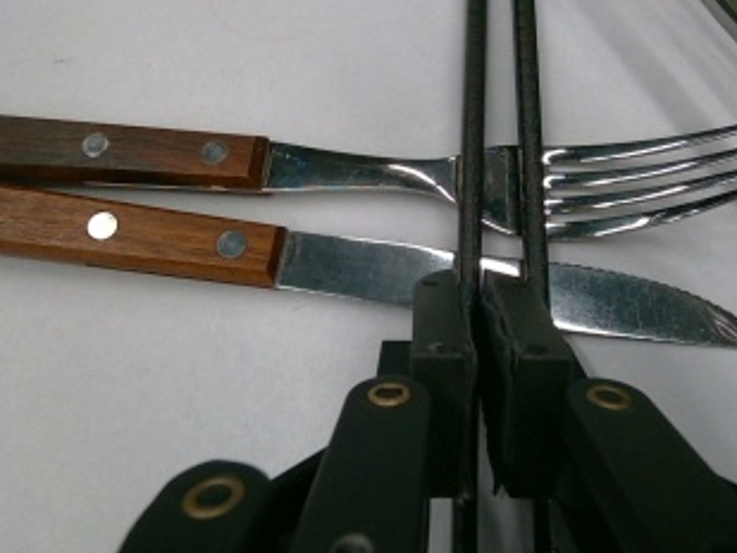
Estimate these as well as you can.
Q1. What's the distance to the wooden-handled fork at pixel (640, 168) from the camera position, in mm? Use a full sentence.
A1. From where the picture was taken, the wooden-handled fork at pixel (640, 168) is about 113 mm away.

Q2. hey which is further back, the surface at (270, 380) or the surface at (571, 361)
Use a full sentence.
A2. When the surface at (270, 380) and the surface at (571, 361) are compared by camera distance, the farther is the surface at (270, 380).

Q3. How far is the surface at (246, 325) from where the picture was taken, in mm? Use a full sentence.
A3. The surface at (246, 325) lies at roughly 115 mm from the camera.

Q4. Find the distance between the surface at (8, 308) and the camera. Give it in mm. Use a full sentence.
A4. The distance from the camera to the surface at (8, 308) is 121 mm.

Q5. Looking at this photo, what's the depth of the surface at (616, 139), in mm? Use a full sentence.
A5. From the viewpoint of this photo, the surface at (616, 139) is 121 mm away.

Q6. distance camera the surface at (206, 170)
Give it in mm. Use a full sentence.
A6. Measured from the camera, the surface at (206, 170) is 117 mm away.

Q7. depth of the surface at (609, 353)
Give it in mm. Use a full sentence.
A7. The depth at the surface at (609, 353) is 106 mm.

